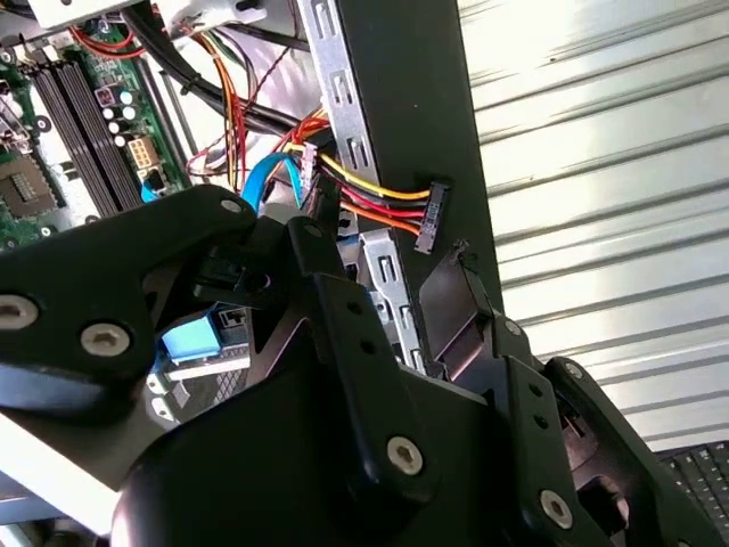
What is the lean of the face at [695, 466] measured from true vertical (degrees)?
~90 degrees
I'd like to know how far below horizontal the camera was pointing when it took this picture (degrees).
~65 degrees
